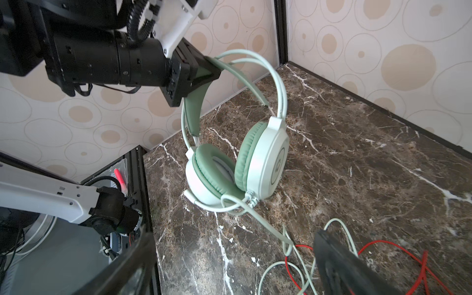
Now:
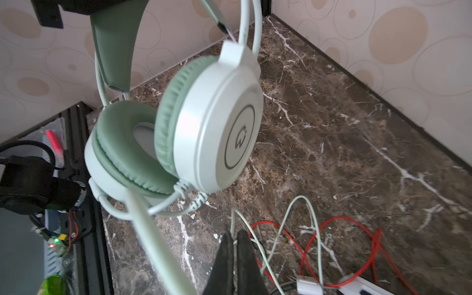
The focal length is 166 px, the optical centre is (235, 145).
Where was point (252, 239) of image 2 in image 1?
[290, 262]
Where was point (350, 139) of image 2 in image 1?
[379, 162]
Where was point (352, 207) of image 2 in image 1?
[392, 231]
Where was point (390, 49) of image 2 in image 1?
[404, 77]
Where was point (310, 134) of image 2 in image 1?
[337, 160]
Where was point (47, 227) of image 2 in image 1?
[112, 248]
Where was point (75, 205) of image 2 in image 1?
[134, 229]
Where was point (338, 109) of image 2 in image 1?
[362, 134]
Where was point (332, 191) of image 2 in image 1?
[367, 214]
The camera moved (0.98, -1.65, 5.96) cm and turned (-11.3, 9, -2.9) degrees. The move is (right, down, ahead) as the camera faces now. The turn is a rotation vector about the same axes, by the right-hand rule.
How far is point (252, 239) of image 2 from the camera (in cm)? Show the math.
Match in image 1: (290, 262)
Lens distortion: small, but non-square pixels can throw off triangulation
Estimated depth ≈ 32.2 cm
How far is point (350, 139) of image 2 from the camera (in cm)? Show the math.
Match in image 1: (379, 162)
Lens distortion: small
Corrected for the turn = (379, 162) rotated by (11.3, -9, 2.9) degrees = (338, 135)
Parallax in x = 338 - 350 = -12 px
Pixels from centre = 338 - 235 = 103 px
Depth = (focal length × move right - pixels from centre × move ahead) / parallax = (166 × 0.98 - 103 × 5.96) / (-12) = (162.68 - 613.88) / (-12) = -451.2 / (-12) = 37.6 cm
